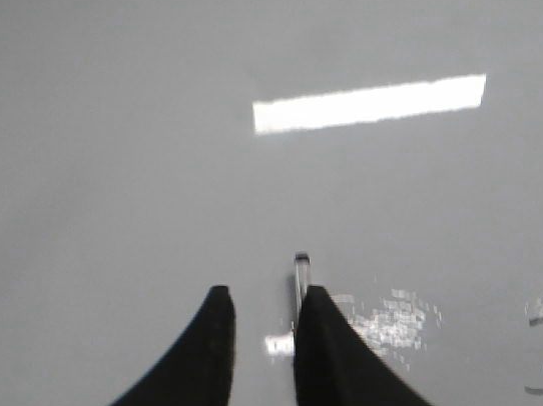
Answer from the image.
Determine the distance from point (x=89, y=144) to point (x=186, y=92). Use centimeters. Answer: 12.2 cm.
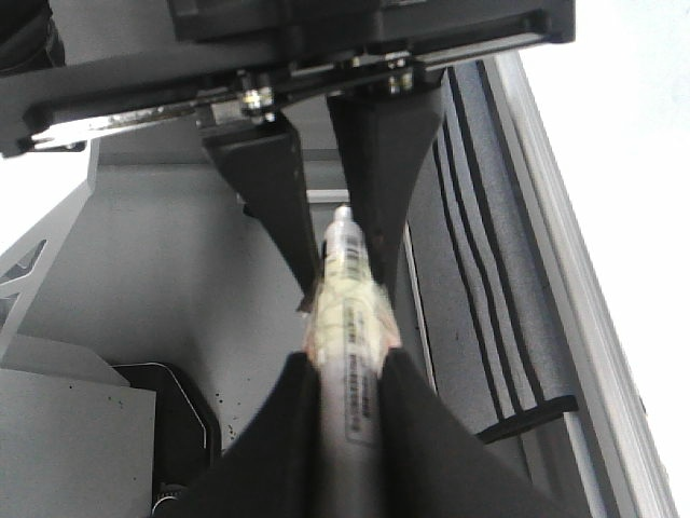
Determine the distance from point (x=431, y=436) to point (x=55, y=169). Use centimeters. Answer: 43.3 cm.
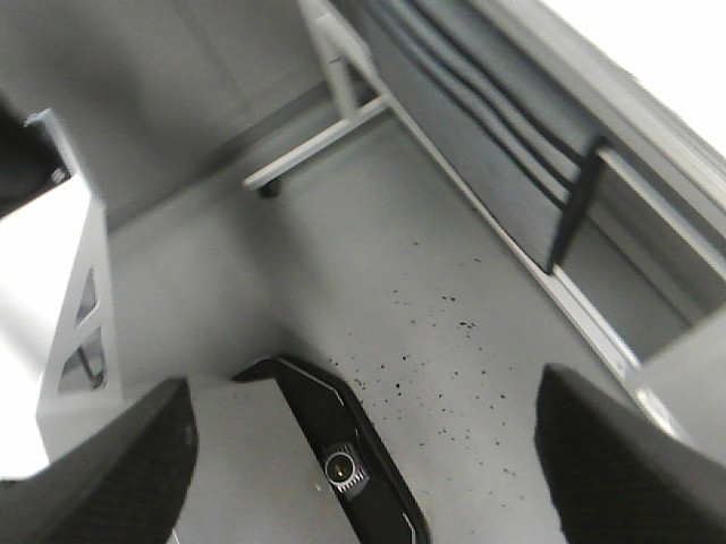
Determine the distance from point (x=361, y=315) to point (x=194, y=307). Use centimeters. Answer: 37.4 cm.
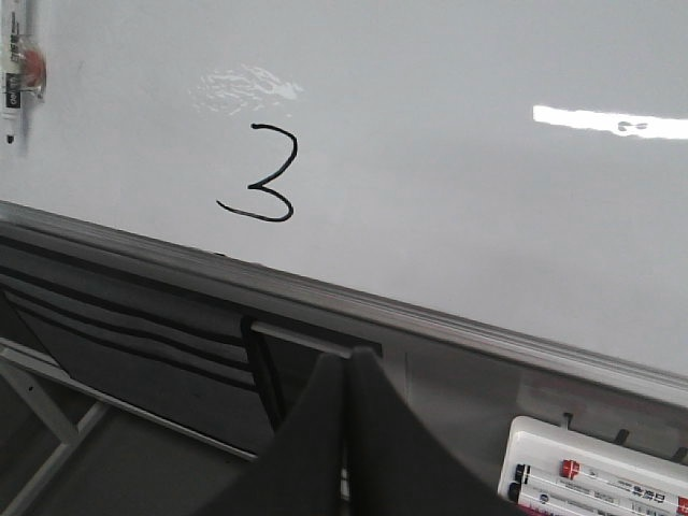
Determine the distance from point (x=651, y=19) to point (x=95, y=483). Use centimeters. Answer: 129.5 cm.
